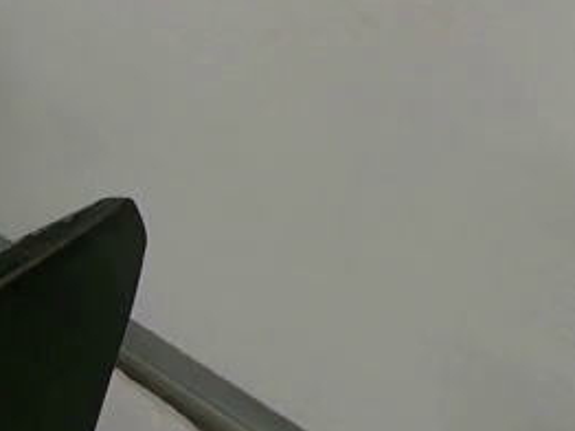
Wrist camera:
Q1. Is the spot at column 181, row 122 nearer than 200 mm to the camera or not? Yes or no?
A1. No.

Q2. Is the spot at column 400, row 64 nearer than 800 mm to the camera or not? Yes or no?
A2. Yes.

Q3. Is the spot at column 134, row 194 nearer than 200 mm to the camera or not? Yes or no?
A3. No.

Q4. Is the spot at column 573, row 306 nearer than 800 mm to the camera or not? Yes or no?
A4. Yes.

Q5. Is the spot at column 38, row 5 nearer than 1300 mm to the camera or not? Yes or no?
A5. Yes.

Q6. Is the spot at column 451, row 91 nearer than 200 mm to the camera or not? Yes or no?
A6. No.

